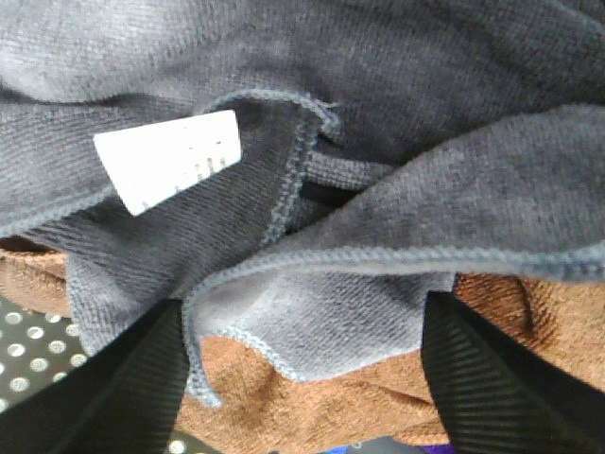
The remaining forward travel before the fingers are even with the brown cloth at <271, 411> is 0.03m.
